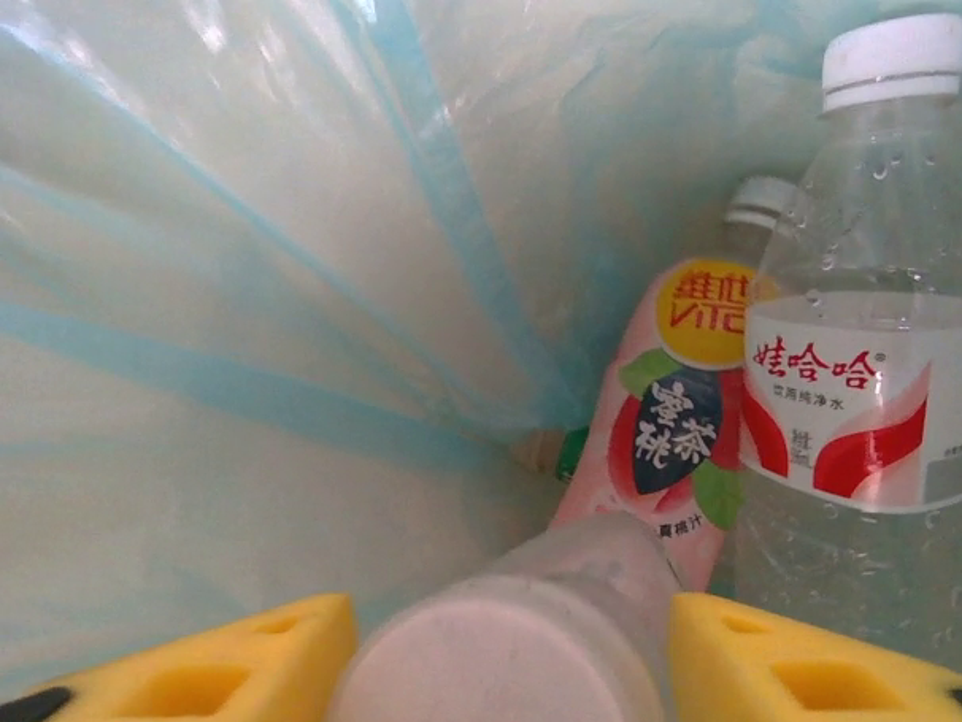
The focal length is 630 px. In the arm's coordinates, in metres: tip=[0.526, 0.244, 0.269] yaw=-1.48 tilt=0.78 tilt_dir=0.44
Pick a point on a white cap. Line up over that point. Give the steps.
White cap: at (915, 54)
Spot straight below the gripper: (512, 623)
Offset right in the image ≈ 0.087 m
Offset up in the image ≈ 0.130 m
Image right, in the arm's axes = (cos(yaw), sin(yaw)) = (cos(-1.48), sin(-1.48)) = (0.091, -0.996)
Image up, in the arm's axes = (-sin(yaw), cos(yaw)) = (0.996, 0.091)
Move = offset right × image right + offset up × image up = 0.087 × (0.091, -0.996) + 0.130 × (0.996, 0.091) = (0.137, -0.075) m
New position = tip + move = (0.526, 0.244) + (0.137, -0.075) = (0.663, 0.169) m
Length of the move = √(0.137² + (-0.075)²) = 0.156 m
Lined up already (within 0.02 m)? 0.156 ≥ 0.02, so no
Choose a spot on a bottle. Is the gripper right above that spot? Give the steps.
Bottle: at (880, 334)
Spot straight below the gripper: (512, 623)
Offset right in the image ≈ 0.073 m
Offset up in the image ≈ 0.063 m
Image right, in the arm's axes = (cos(yaw), sin(yaw)) = (cos(-1.48), sin(-1.48)) = (0.091, -0.996)
Image up, in the arm's axes = (-sin(yaw), cos(yaw)) = (0.996, 0.091)
Move = offset right × image right + offset up × image up = 0.073 × (0.091, -0.996) + 0.063 × (0.996, 0.091) = (0.069, -0.067) m
New position = tip + move = (0.526, 0.244) + (0.069, -0.067) = (0.595, 0.177) m
Length of the move = √(0.069² + (-0.067)²) = 0.096 m
Lined up (within 0.02 m)? 0.096 ≥ 0.02, so no
